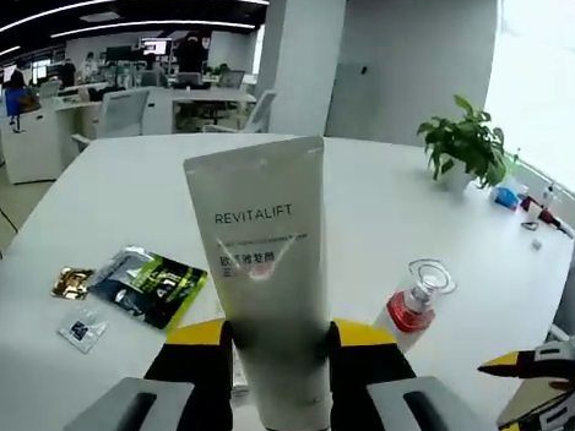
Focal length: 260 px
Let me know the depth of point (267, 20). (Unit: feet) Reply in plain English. Close to 8.5 feet.
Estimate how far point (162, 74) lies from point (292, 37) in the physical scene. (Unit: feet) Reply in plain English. ~7.7 feet
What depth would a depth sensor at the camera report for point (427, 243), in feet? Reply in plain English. I'd estimate 1.7 feet.
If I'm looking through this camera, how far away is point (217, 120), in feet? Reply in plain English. Roughly 11.2 feet from the viewpoint.
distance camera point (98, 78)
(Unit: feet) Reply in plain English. It's about 12.3 feet away.
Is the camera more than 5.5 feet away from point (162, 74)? yes
